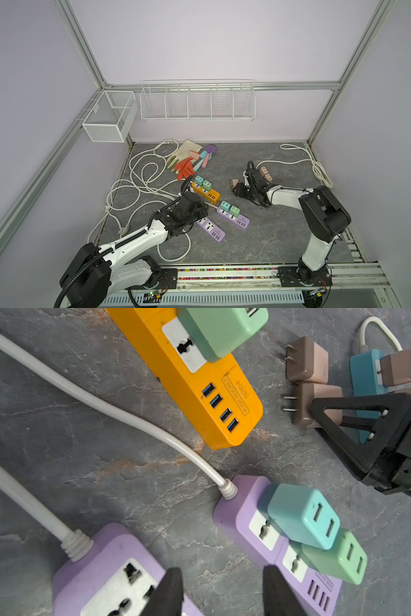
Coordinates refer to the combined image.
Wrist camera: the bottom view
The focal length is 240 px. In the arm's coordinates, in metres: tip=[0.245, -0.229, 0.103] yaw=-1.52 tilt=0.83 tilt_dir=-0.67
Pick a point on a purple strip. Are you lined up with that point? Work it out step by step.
Purple strip: pixel (96, 589)
Going straight down, the gripper lands at: (140, 537)
Error right in the picture ≈ -0.033 m
Error up in the picture ≈ -0.015 m
Picture right, in the arm's axes = (cos(yaw), sin(yaw)) = (cos(-1.52), sin(-1.52)) = (0.051, -0.999)
Picture up, in the arm's axes = (-sin(yaw), cos(yaw)) = (0.999, 0.051)
Move = error right × picture right + error up × picture up = -0.033 × (0.051, -0.999) + (-0.015) × (0.999, 0.051) = (-0.017, 0.032) m
New position = tip + move = (0.245, -0.229) + (-0.017, 0.032) = (0.228, -0.197) m
Distance to move = √((-0.017)² + 0.032²) = 0.036 m
Lined up (within 0.02 m)? 0.036 ≥ 0.02, so no
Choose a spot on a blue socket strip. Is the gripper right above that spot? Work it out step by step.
Blue socket strip: pixel (364, 374)
Going straight down, the gripper lands at: (140, 537)
Error right in the picture ≈ 0.308 m
Error up in the picture ≈ 0.176 m
Picture right, in the arm's axes = (cos(yaw), sin(yaw)) = (cos(-1.52), sin(-1.52)) = (0.051, -0.999)
Picture up, in the arm's axes = (-sin(yaw), cos(yaw)) = (0.999, 0.051)
Move = error right × picture right + error up × picture up = 0.308 × (0.051, -0.999) + 0.176 × (0.999, 0.051) = (0.192, -0.299) m
New position = tip + move = (0.245, -0.229) + (0.192, -0.299) = (0.437, -0.528) m
Distance to move = √(0.192² + (-0.299)²) = 0.355 m
Lined up (within 0.02 m)? 0.355 ≥ 0.02, so no
